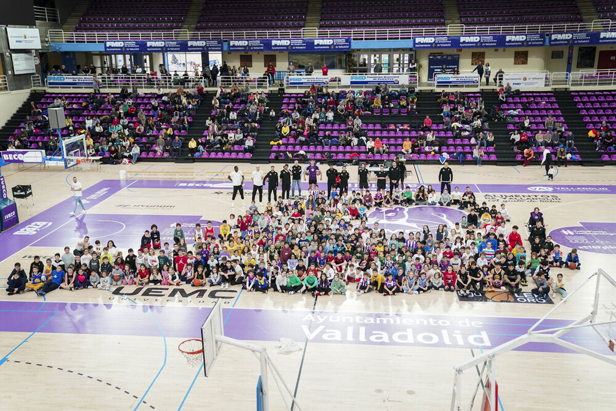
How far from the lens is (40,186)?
27859 mm

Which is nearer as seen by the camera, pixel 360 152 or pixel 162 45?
pixel 360 152

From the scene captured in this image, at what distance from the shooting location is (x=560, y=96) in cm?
3675

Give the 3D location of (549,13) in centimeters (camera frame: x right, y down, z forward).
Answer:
(1759, -1394, 4019)

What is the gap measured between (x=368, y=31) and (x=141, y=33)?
17.0 meters

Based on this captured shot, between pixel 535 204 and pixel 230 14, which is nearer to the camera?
pixel 535 204

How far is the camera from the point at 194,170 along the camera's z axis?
102 ft

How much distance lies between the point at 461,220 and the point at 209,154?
17588 millimetres

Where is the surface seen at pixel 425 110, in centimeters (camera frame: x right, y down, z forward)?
(772, -621, 3616)

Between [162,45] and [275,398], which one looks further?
[162,45]

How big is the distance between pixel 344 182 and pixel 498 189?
7.81 m

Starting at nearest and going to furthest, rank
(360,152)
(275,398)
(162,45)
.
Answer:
(275,398) → (360,152) → (162,45)

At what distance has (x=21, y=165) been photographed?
33.3 m

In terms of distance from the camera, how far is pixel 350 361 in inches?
468

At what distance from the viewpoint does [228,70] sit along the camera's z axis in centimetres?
4056

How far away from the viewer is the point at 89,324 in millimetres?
13766

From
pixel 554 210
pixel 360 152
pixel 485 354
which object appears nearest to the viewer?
pixel 485 354

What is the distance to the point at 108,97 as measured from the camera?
3844cm

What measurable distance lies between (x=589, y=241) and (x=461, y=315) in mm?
7813

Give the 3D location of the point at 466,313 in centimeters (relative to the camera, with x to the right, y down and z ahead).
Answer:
(404, 275, 1407)

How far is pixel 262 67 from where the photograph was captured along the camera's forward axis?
43.3 m

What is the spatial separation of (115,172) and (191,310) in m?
19.2

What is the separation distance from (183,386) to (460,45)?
33562 mm
